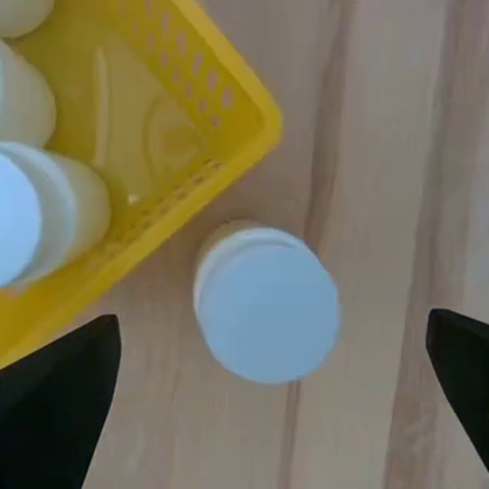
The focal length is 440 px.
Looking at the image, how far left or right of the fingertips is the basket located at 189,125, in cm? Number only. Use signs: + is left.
3

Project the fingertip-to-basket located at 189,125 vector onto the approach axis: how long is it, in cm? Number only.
9

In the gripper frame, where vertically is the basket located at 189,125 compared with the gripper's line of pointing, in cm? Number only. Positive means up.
4

